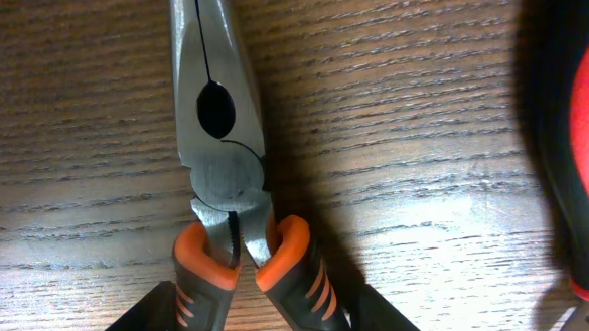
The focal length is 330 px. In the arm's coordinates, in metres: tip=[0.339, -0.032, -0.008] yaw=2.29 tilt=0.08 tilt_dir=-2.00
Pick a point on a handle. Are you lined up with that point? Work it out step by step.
Handle: at (292, 280)
Going straight down, the gripper lands at: (263, 292)
Offset right in the image ≈ 0.007 m
Offset up in the image ≈ 0.016 m
Image right, in the arm's axes = (cos(yaw), sin(yaw)) = (cos(2.29), sin(2.29)) = (-0.659, 0.752)
Image up, in the arm's axes = (-sin(yaw), cos(yaw)) = (-0.752, -0.659)
Move = offset right × image right + offset up × image up = 0.007 × (-0.659, 0.752) + 0.016 × (-0.752, -0.659) = (-0.017, -0.005) m
Goal = tip + move = (0.339, -0.032) + (-0.017, -0.005) = (0.322, -0.037) m
Length of the move = √((-0.017)² + (-0.005)²) = 0.018 m
Lined up (within 0.02 m)? 0.018 < 0.02, so yes
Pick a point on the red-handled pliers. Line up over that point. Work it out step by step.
Red-handled pliers: at (218, 117)
Going straight down, the gripper lands at: (263, 292)
Offset right in the image ≈ -0.010 m
Offset up in the image ≈ 0.054 m
Image right, in the arm's axes = (cos(yaw), sin(yaw)) = (cos(2.29), sin(2.29)) = (-0.659, 0.752)
Image up, in the arm's axes = (-sin(yaw), cos(yaw)) = (-0.752, -0.659)
Move = offset right × image right + offset up × image up = -0.010 × (-0.659, 0.752) + 0.054 × (-0.752, -0.659) = (-0.034, -0.043) m
Goal = tip + move = (0.339, -0.032) + (-0.034, -0.043) = (0.305, -0.075) m
Length of the move = √((-0.034)² + (-0.043)²) = 0.055 m
Lined up already (within 0.02 m)? 0.055 ≥ 0.02, so no
